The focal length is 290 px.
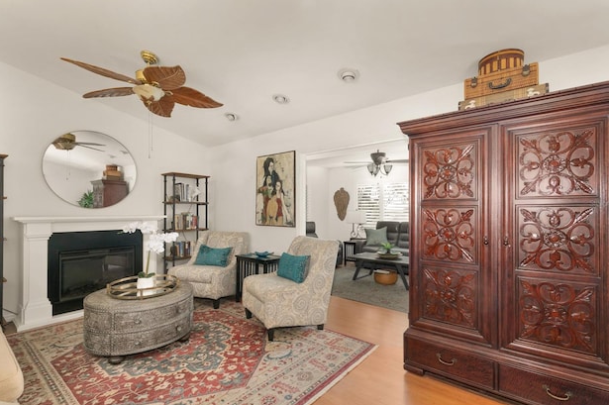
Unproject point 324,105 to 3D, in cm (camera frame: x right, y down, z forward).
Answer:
(24, -116, 352)

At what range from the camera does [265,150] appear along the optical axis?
15.2ft

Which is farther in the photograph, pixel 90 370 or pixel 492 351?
pixel 90 370

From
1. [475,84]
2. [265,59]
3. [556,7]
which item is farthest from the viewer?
[265,59]

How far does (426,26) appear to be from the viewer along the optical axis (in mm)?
2094

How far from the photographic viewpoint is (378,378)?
228 cm

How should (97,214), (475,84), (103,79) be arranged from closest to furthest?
(475,84) → (103,79) → (97,214)

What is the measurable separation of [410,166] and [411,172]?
0.16ft

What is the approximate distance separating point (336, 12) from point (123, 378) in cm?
314

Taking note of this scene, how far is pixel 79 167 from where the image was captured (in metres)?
3.96

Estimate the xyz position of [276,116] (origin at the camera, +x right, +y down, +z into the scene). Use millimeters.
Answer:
(-370, -1163, 3966)

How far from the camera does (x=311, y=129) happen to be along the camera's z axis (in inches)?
161

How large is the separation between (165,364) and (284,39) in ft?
9.41

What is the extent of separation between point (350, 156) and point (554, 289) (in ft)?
15.7

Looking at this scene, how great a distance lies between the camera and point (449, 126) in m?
2.19

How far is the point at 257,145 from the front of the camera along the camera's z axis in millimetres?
4758

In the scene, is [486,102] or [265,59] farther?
[265,59]

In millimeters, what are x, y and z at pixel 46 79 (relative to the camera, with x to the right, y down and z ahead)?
(-3194, -1520, 3674)

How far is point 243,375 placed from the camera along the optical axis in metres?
2.30

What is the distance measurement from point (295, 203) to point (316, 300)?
5.20 feet

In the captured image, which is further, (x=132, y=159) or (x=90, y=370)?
(x=132, y=159)

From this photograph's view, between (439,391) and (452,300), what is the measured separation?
2.12 feet

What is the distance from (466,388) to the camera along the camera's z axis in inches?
82.4
